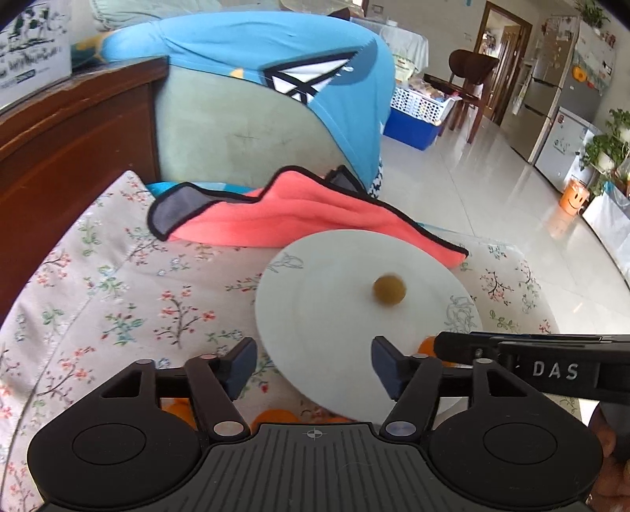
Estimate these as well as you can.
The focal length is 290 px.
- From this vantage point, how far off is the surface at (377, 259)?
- Around 29.9 centimetres.
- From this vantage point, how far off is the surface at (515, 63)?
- Around 266.1 centimetres.
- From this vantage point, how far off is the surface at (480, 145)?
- Around 211.2 centimetres.
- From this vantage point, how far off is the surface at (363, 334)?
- Around 23.6 centimetres.
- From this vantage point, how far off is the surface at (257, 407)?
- Around 18.1 centimetres.
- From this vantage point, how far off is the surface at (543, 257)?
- Around 105.6 centimetres.
